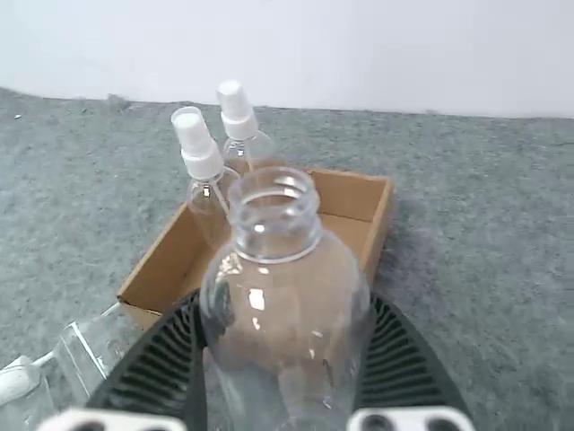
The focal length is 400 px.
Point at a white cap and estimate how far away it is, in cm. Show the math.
Pixel: (202, 157)
Opposite edges: (181, 107), (210, 178)
Apparent size = √((210 - 181)² + (178 - 107)²) = 77 px
True size ≈ 4.5 cm
Depth = focal length · true size / apparent size = 400 · 4.5 / 77 = 23.4 cm
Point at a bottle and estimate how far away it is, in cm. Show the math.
Pixel: (283, 295)
Opposite edges: (200, 299), (369, 299)
Apparent size = 369 - 200 = 169 px
True size ≈ 4.8 cm
Depth = focal length · true size / apparent size = 400 · 4.8 / 169 = 11.4 cm
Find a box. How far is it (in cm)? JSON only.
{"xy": [355, 206], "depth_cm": 34.1}
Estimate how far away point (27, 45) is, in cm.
52.9
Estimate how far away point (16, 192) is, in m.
0.45
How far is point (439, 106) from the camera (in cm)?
44.7
